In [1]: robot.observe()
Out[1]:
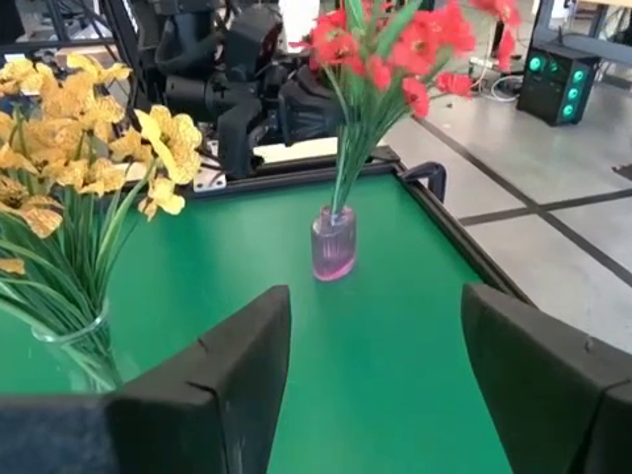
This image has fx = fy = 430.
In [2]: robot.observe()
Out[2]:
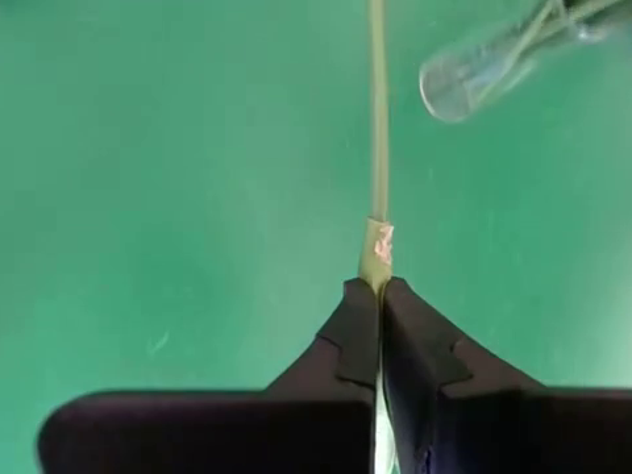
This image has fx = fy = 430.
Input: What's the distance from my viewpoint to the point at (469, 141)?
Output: The depth is 38 cm.
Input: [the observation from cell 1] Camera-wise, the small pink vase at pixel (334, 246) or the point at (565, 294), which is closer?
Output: The small pink vase at pixel (334, 246).
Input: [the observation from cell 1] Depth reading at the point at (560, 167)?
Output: It's roughly 256 cm from the lens.
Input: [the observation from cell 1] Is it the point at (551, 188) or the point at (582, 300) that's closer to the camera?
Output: The closer one is the point at (582, 300).
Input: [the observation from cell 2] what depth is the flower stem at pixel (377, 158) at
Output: Estimated at 35 cm.
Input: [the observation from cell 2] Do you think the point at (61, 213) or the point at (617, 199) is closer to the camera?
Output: The point at (61, 213) sits closer.
